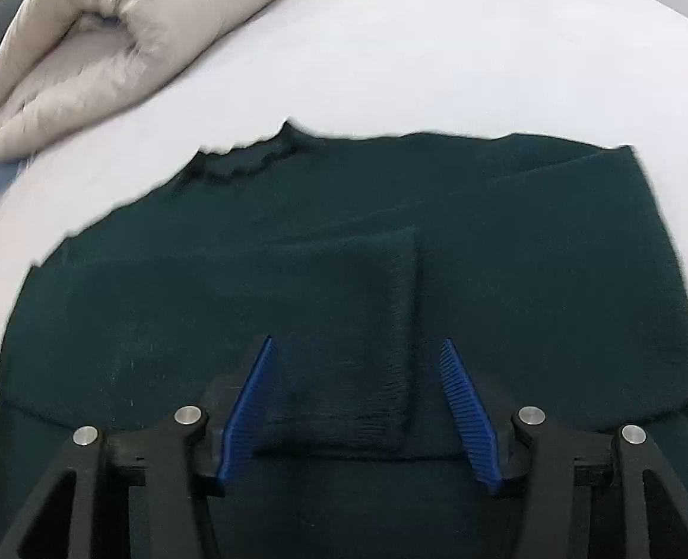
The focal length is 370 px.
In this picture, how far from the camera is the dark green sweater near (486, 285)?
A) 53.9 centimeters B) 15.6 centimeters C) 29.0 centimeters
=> B
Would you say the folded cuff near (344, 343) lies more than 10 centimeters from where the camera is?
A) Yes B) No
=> A
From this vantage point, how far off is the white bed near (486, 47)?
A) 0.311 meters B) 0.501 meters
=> A
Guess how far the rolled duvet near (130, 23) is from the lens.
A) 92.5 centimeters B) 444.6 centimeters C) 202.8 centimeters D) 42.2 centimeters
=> D
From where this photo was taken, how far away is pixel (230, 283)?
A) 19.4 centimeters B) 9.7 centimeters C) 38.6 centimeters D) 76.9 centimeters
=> A
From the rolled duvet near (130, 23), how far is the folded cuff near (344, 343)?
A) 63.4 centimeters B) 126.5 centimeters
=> A
